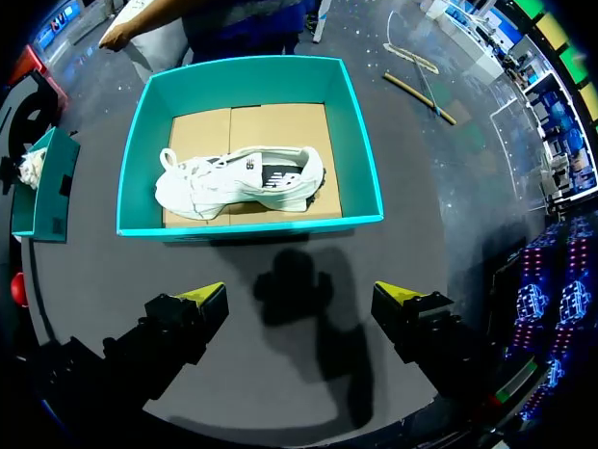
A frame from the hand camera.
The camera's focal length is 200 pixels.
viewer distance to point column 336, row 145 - 14 inches
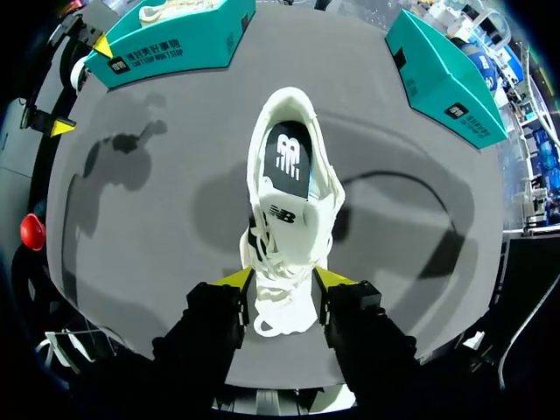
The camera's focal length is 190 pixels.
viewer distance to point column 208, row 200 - 10 inches
